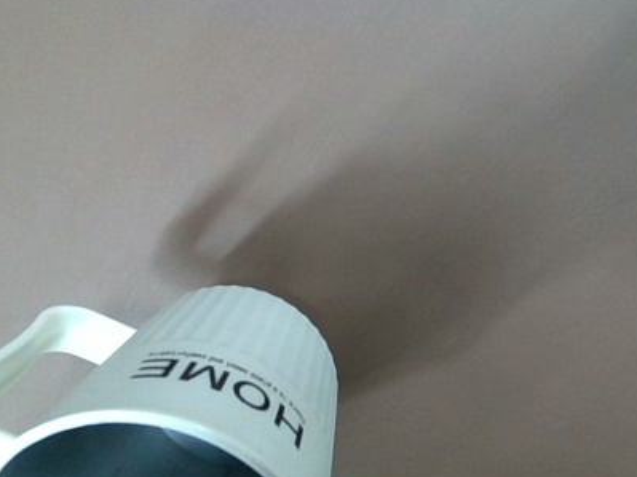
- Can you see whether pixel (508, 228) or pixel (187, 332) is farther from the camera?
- Pixel (508, 228)
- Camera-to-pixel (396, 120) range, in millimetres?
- 223 mm
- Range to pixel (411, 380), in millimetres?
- 246 mm
